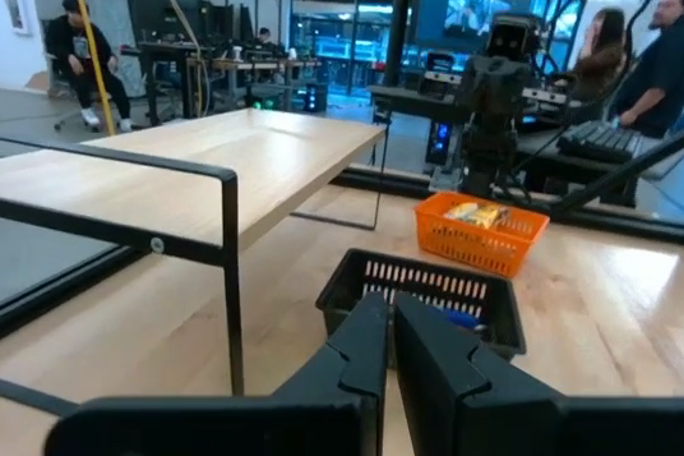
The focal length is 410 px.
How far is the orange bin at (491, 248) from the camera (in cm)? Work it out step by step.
Physical size ~ 14.3 cm
Edge pixels: (416, 217), (530, 247)
Size in the image = sqrt((530 - 416)**2 + (247 - 217)**2) = 118 px
Depth = focal length * physical size / size in the image = 410 * 14.3 / 118 = 49.7 cm
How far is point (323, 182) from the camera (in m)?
0.326
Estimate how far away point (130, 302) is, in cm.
39.7
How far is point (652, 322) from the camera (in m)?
0.449
